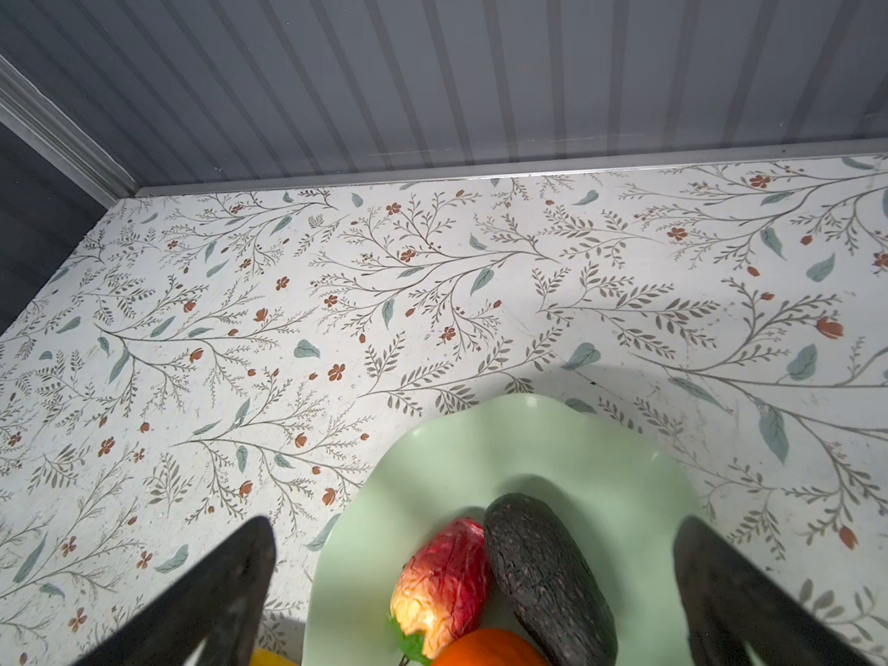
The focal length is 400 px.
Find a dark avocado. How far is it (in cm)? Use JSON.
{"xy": [546, 575], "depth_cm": 20.8}
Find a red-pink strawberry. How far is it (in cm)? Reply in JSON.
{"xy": [447, 581], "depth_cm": 22.0}
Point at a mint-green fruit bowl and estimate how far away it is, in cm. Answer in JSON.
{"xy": [456, 463], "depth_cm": 26.0}
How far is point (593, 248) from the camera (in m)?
0.373
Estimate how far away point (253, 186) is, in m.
0.582
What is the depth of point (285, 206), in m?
0.519
